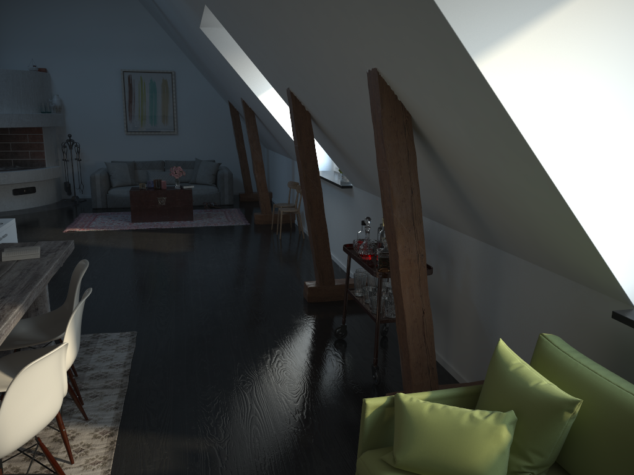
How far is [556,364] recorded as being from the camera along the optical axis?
2.02 metres

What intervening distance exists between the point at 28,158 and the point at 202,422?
8.41 m

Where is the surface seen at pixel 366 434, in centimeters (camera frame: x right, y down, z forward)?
(19, 75, 209)

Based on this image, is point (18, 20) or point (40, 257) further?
point (18, 20)

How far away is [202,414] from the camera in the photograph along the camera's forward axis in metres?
3.09

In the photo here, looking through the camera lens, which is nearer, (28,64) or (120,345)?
(120,345)

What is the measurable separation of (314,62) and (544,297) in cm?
186

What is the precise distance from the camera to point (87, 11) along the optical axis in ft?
32.5

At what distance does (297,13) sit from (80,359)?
266 cm

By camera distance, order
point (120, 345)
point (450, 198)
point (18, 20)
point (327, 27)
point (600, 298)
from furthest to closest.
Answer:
point (18, 20)
point (120, 345)
point (450, 198)
point (327, 27)
point (600, 298)

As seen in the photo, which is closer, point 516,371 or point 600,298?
point 516,371

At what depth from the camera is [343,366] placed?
12.1ft

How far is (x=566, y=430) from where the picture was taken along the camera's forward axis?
179 cm

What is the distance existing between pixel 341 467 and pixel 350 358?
121cm

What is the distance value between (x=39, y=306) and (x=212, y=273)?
7.49ft

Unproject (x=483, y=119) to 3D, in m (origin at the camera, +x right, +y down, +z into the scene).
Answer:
(0.60, -0.42, 1.98)

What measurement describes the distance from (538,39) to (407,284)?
1.36 metres

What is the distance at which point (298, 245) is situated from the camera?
23.1ft

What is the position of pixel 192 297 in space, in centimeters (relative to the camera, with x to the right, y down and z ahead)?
(-114, 55, 504)

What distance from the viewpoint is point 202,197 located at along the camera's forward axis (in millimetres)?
9857

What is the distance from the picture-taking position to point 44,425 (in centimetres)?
214

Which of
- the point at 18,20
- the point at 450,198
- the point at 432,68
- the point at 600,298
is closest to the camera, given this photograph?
the point at 432,68

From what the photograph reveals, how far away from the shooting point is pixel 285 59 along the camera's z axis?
385 centimetres
